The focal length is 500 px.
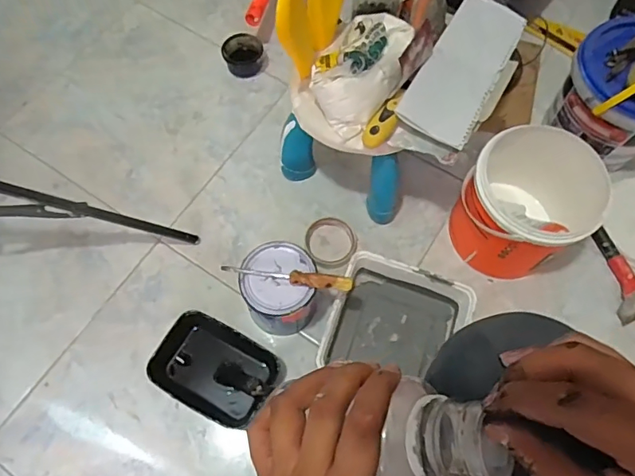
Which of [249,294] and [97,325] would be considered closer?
[249,294]

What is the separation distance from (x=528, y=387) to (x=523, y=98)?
2.817 feet

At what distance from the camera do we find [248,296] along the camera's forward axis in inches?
26.96

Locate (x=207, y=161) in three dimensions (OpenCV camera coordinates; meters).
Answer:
(-0.199, -0.139, 0.900)

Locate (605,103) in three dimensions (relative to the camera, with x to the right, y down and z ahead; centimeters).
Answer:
(43.2, -20.1, 74.6)

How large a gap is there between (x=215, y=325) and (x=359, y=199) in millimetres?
333

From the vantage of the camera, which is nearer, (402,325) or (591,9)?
(402,325)

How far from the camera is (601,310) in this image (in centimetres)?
82.0

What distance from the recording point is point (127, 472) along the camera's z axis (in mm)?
705

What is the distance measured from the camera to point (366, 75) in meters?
0.654

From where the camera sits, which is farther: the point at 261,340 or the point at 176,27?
the point at 176,27

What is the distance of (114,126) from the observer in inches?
36.56

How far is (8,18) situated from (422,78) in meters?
0.858

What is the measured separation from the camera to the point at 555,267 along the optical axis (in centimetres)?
84.3

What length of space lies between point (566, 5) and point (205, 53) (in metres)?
0.794

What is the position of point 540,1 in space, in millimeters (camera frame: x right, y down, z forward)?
(490, -519, 1094)

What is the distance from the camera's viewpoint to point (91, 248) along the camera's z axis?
0.827m

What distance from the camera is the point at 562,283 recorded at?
2.750ft

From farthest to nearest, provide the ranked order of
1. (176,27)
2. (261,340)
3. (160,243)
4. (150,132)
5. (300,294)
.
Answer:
(176,27), (150,132), (160,243), (261,340), (300,294)

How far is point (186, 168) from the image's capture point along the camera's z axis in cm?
89.3

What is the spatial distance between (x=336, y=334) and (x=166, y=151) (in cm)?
45.8

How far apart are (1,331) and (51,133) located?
1.222 ft

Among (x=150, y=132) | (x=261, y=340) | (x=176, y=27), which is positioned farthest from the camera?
(x=176, y=27)
